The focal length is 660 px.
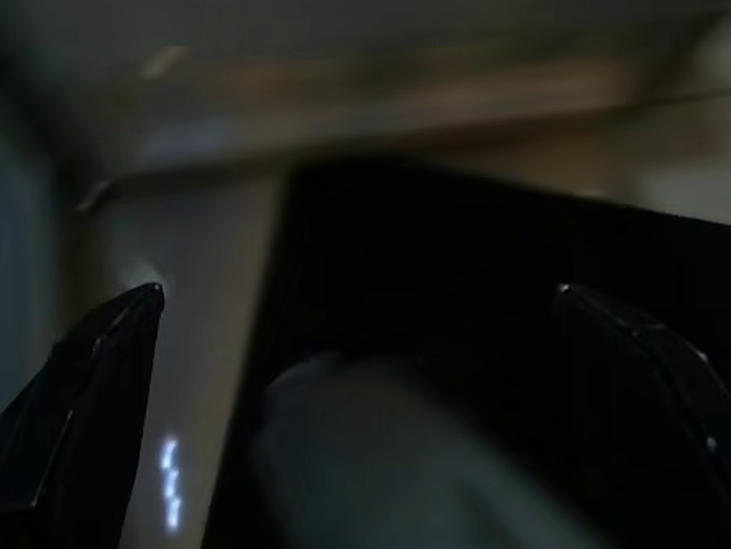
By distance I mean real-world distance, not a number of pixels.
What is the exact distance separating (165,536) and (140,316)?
1.590 ft

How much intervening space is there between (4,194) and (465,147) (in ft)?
1.644

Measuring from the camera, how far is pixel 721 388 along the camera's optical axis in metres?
0.080

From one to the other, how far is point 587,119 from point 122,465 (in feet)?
2.662

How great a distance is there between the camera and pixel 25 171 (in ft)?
1.524

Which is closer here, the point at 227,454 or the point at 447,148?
the point at 227,454

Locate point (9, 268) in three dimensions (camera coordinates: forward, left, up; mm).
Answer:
(461, 263, 4)

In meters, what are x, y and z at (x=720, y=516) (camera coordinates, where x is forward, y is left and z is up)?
(0.072, -0.037, -0.025)

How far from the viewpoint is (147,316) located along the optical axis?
0.095 metres

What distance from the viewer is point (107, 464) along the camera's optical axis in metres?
0.081

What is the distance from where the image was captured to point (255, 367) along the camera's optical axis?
561 mm

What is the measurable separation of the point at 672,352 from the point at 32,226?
52.5cm

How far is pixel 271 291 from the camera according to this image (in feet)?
1.940

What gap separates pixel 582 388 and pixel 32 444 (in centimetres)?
7.7

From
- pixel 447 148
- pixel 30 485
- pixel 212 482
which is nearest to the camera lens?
pixel 30 485

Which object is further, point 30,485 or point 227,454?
point 227,454

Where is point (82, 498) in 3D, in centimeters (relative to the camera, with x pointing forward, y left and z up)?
(7.3, 3.2, -2.6)

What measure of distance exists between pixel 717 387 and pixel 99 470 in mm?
74

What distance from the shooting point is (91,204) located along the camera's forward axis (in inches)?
21.82

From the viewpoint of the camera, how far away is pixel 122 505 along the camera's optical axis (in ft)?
0.286

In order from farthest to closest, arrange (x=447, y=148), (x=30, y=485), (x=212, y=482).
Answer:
(x=447, y=148) → (x=212, y=482) → (x=30, y=485)

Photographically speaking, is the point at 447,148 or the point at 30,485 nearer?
the point at 30,485

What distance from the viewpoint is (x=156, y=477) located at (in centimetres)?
53.0
